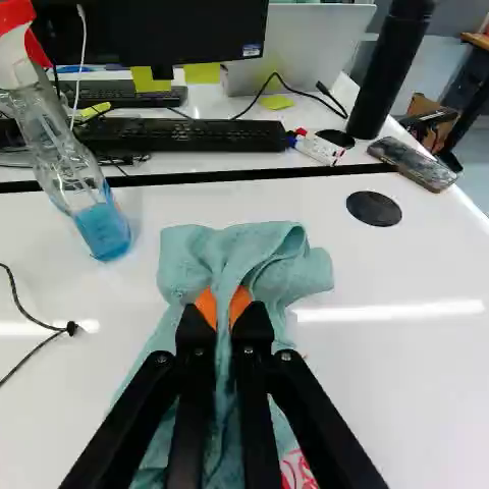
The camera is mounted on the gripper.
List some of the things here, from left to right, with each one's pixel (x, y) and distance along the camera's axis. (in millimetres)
1. black keyboard: [101, 136], 496 mm
2. yellow sticky note: [103, 107], 606 mm
3. black keyboard: [120, 93], 671 mm
4. yellow sticky note: [144, 82], 499 mm
5. yellow sticky note: [206, 72], 515 mm
6. yellow sticky note: [277, 102], 664 mm
7. silver laptop: [307, 44], 574 mm
8. black bottle: [406, 22], 391 mm
9. cardboard box: [420, 104], 1784 mm
10. smartphone: [428, 172], 462 mm

